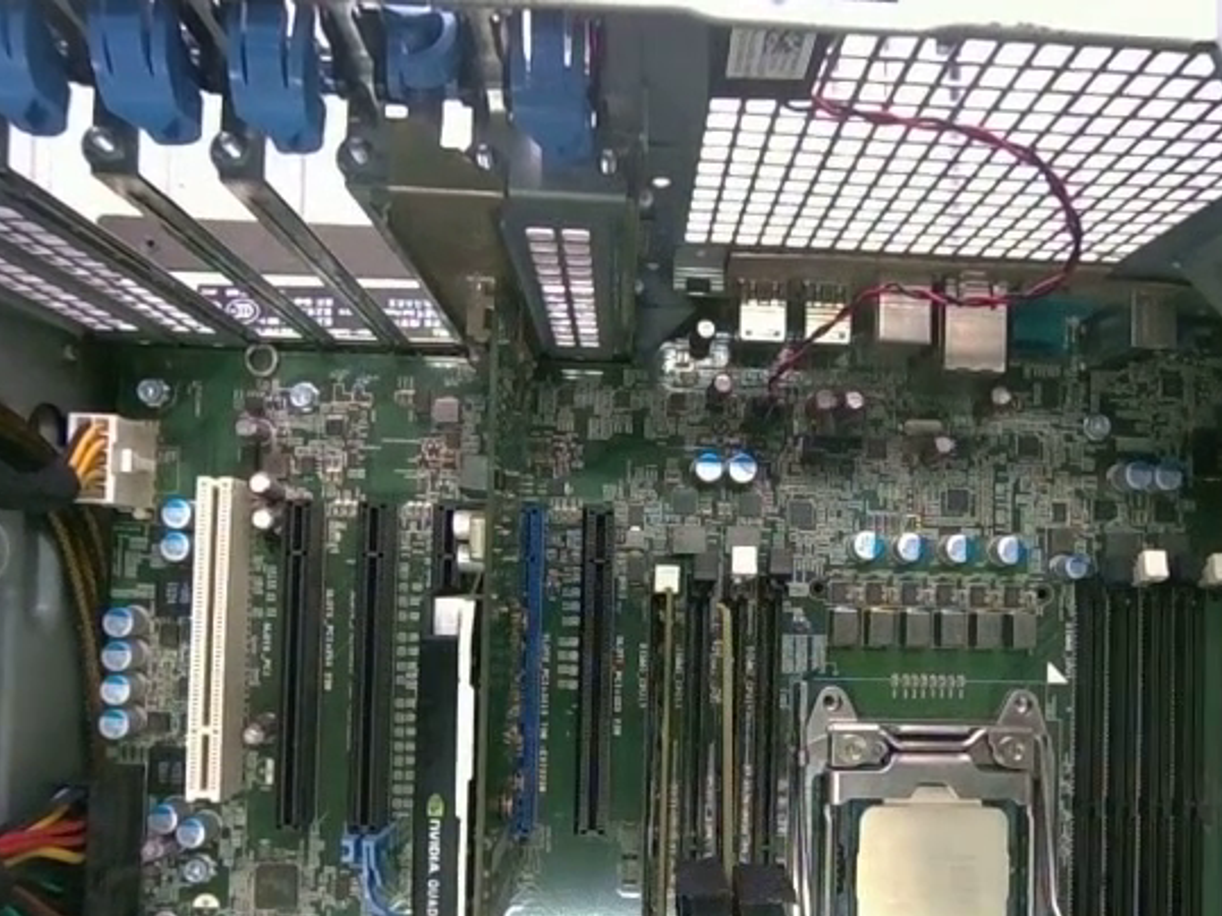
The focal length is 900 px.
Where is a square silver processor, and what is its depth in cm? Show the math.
Pixel: (935, 880)
Edge pixels: (855, 874), (1010, 874)
Apparent span = 1010 - 855 = 155 px
True span ≈ 4.4 cm
Depth = focal length · true span / apparent span = 900 · 4.4 / 155 = 25.5 cm
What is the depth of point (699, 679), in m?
0.25
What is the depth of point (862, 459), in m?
0.26
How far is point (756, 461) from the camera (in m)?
0.26
